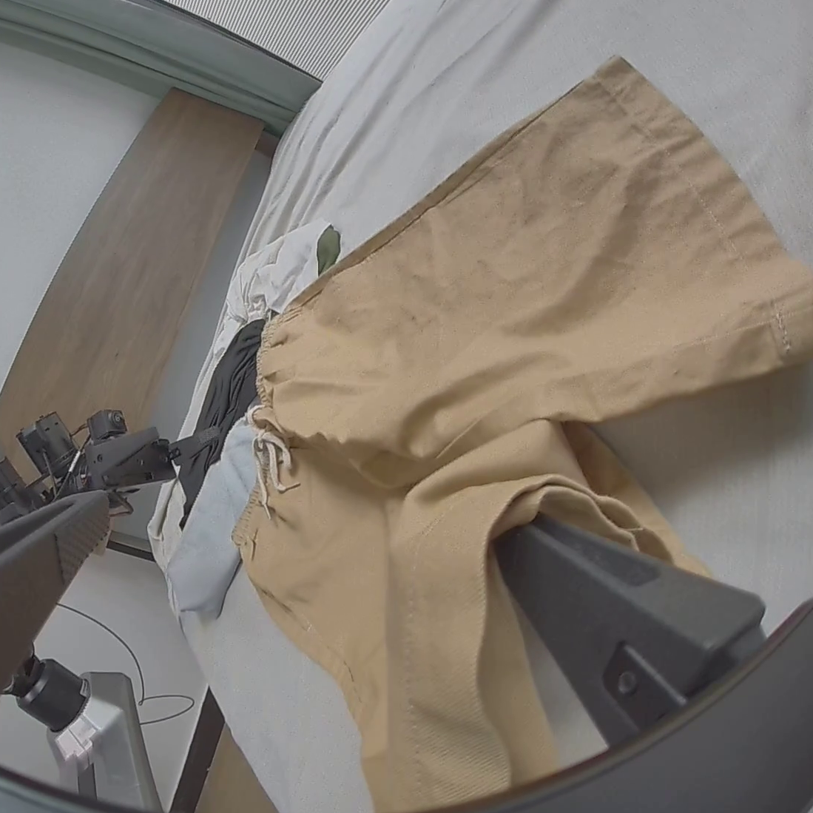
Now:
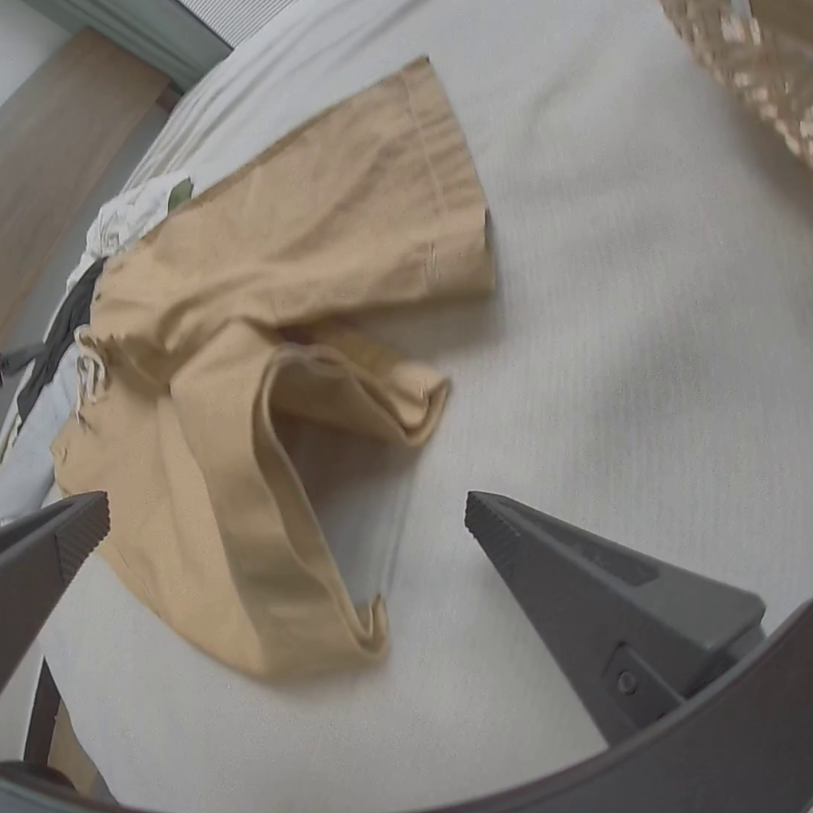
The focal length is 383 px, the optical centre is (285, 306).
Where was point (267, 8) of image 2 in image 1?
[346, 31]
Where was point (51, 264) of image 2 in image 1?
[186, 327]
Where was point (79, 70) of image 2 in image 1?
[176, 132]
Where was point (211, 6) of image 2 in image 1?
[289, 43]
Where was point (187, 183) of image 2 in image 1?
[332, 232]
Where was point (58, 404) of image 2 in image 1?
[232, 486]
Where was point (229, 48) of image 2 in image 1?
[318, 80]
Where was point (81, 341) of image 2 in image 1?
[254, 422]
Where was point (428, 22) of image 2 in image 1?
[591, 14]
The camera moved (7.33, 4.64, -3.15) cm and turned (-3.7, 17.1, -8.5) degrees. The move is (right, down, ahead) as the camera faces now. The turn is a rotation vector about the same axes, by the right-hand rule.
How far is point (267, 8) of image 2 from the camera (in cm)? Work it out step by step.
In image 1: (346, 31)
Lens distortion: too large to triangulate
Estimated depth ≈ 106.9 cm
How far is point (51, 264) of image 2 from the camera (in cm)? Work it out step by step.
In image 1: (186, 327)
Lens distortion: too large to triangulate
Estimated depth ≈ 100.7 cm
